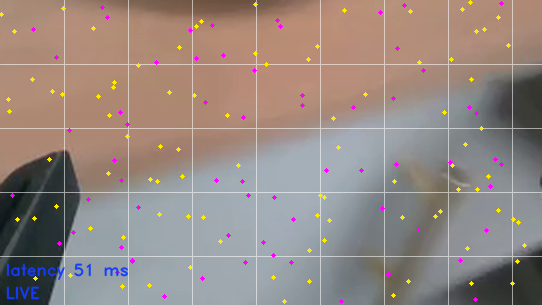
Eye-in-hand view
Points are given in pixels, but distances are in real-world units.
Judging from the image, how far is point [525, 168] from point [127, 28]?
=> 22.4in
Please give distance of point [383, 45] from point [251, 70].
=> 2.2in
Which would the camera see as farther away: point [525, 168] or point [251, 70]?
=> point [525, 168]
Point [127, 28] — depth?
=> 9.2in
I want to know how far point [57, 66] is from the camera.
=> 8.5in
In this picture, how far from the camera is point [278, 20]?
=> 9.7in
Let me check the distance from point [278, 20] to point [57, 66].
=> 3.3in
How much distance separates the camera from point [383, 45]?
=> 9.8in
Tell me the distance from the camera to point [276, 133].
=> 8.8in
